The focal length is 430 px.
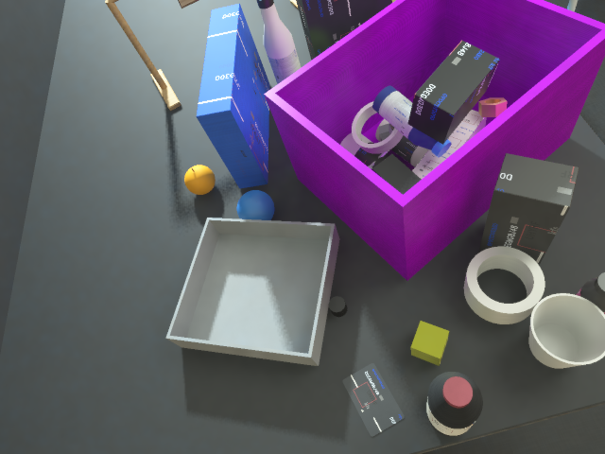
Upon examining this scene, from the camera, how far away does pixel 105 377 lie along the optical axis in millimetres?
730

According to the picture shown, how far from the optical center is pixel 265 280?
750mm

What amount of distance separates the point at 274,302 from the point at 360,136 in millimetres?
331

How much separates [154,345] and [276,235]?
11.00 inches

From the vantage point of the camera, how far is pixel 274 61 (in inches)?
34.73

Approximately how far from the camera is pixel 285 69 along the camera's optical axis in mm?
894

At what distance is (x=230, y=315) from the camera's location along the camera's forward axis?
28.79 inches

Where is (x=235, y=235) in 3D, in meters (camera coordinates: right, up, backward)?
(-0.125, -0.015, -0.813)

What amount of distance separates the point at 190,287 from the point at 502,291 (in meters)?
0.501

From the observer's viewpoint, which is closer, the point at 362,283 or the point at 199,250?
the point at 362,283

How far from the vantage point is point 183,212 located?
0.875 metres

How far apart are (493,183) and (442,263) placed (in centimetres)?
14.7

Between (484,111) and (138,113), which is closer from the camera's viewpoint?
(484,111)

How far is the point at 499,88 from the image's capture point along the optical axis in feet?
2.630

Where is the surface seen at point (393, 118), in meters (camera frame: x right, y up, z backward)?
(0.146, 0.172, -0.684)

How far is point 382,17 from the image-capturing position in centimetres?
70.1
